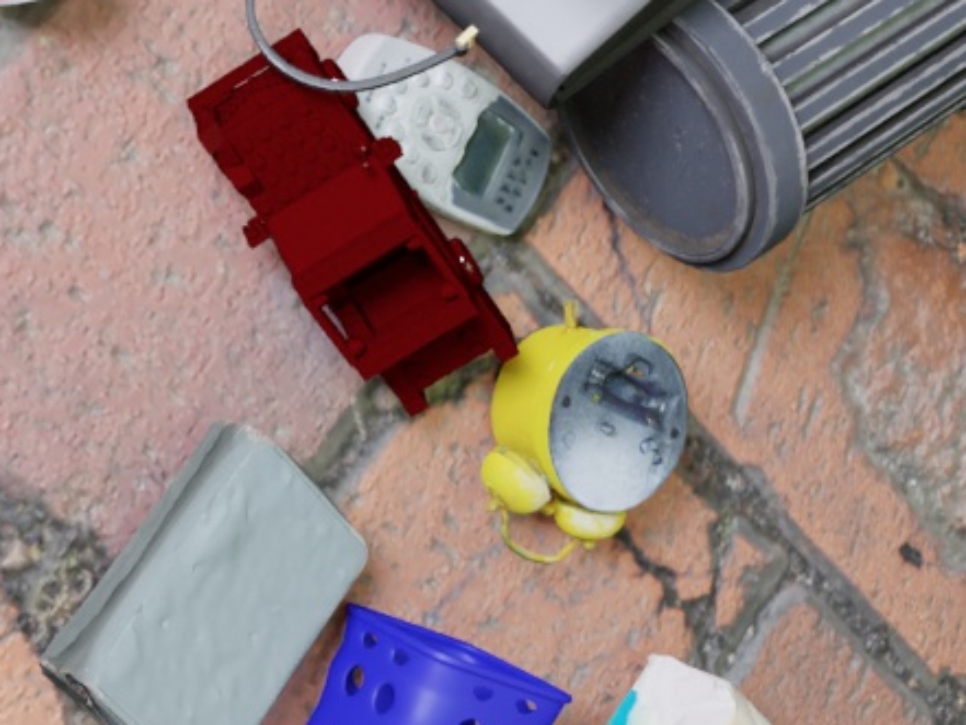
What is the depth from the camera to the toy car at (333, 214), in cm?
82.3
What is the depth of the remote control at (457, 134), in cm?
87.1
